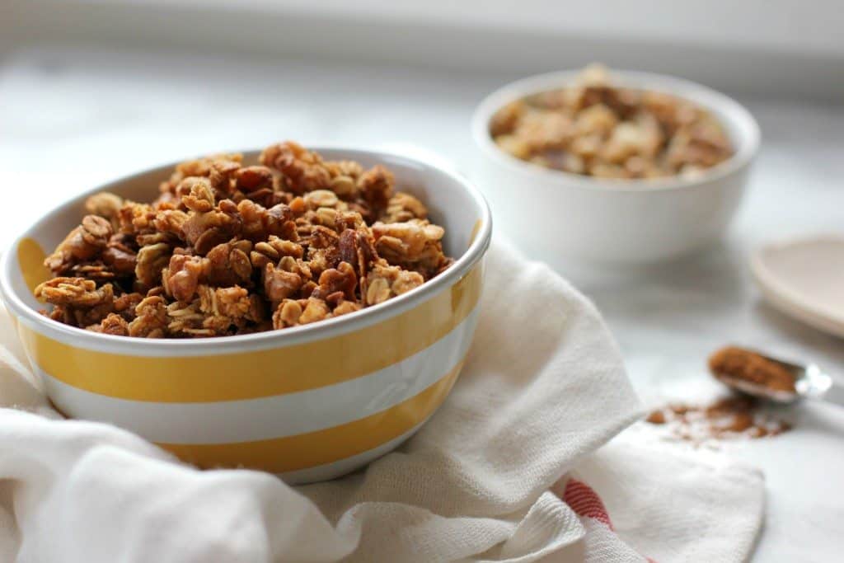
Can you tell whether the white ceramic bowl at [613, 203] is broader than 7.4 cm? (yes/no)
yes
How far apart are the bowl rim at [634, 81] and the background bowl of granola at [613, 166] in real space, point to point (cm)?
about 8.7 cm
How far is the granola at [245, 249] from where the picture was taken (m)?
about 0.453 m
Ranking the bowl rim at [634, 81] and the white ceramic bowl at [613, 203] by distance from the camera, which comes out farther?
the bowl rim
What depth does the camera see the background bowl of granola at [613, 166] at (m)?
about 0.661 m
